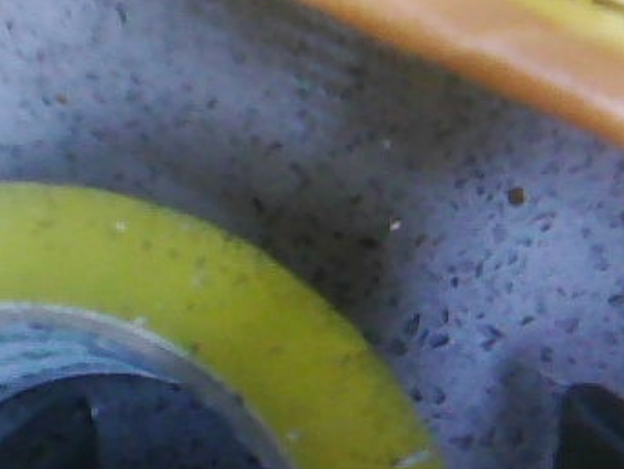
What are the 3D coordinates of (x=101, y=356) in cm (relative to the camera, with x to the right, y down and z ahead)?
(-2.8, 1.6, 12.0)

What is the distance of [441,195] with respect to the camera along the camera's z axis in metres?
0.151

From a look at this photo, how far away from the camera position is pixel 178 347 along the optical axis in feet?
0.310

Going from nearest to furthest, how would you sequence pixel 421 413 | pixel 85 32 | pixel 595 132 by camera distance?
pixel 595 132
pixel 421 413
pixel 85 32

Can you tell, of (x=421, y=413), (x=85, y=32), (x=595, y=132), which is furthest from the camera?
(x=85, y=32)

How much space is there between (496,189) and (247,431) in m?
0.075

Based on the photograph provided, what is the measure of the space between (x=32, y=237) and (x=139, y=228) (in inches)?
0.46

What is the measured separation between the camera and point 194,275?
9.6 cm

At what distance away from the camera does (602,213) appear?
14.8 cm

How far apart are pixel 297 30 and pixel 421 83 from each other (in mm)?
24

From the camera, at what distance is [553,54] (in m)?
0.091

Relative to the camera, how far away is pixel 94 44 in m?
0.162

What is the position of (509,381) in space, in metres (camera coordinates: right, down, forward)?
(0.031, 0.023, 0.142)

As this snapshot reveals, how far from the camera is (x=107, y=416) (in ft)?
0.468

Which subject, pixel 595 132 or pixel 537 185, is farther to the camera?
pixel 537 185

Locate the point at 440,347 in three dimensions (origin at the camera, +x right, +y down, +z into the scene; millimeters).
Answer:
(21, 18, 144)

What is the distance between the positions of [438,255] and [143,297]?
0.214 feet

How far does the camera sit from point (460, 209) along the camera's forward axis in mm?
150

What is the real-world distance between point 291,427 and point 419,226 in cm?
6.5

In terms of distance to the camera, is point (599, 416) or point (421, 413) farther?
point (421, 413)

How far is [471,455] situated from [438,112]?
2.23 inches

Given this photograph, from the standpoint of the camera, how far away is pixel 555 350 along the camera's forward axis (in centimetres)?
14.3

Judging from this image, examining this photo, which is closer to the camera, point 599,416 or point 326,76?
point 599,416
